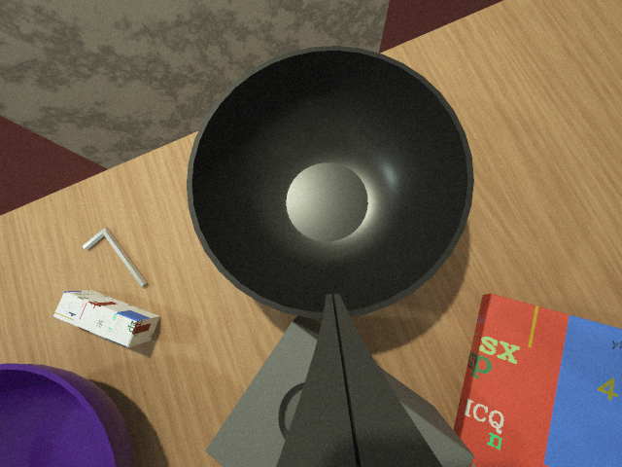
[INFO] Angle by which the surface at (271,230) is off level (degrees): 39°
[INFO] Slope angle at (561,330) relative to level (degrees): 16°
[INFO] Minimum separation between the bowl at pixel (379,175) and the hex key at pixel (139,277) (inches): 3.2in
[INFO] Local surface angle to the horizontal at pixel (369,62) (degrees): 81°
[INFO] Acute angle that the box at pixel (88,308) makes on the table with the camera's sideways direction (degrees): 18°
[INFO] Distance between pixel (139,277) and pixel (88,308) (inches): 1.3in
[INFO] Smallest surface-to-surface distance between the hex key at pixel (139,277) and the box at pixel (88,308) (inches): 0.6in
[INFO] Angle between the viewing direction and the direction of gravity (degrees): 11°
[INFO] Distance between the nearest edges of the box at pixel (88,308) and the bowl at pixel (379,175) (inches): 3.0in
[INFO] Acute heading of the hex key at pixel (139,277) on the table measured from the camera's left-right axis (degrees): 49°
